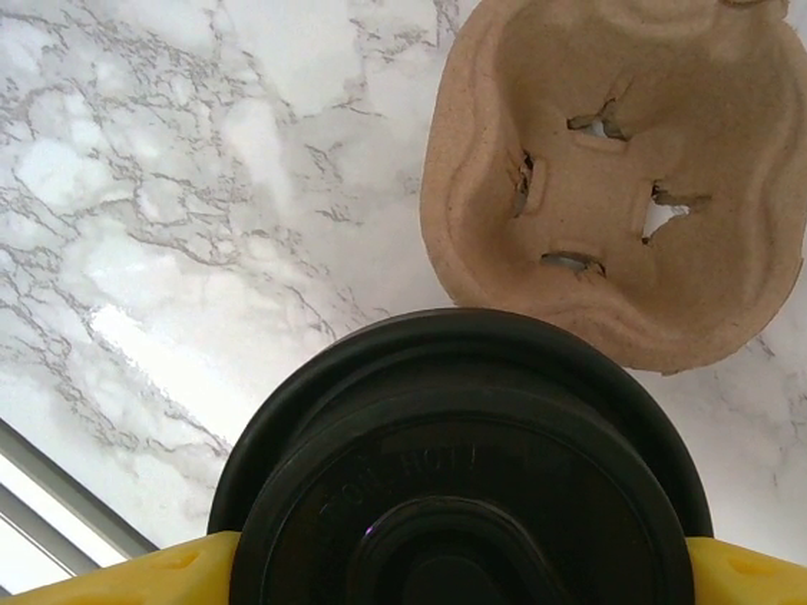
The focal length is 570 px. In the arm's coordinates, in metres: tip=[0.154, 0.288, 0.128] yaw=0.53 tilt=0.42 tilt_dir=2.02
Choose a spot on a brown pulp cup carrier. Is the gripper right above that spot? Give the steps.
Brown pulp cup carrier: at (584, 113)
Spot straight below the gripper: (462, 566)
Offset right in the picture ≈ 0.044 m
Offset up in the picture ≈ 0.113 m
Picture right, in the arm's axes = (cos(yaw), sin(yaw)) = (cos(0.53), sin(0.53)) = (0.863, 0.506)
Picture up, in the arm's axes = (-sin(yaw), cos(yaw)) = (-0.506, 0.863)
Move = offset right × picture right + offset up × picture up = 0.044 × (0.863, 0.506) + 0.113 × (-0.506, 0.863) = (-0.019, 0.120) m
Target = tip + move = (0.154, 0.288) + (-0.019, 0.120) = (0.135, 0.408) m
Length of the move = √((-0.019)² + 0.120²) = 0.121 m
Lined up (within 0.02 m)? 0.121 ≥ 0.02, so no
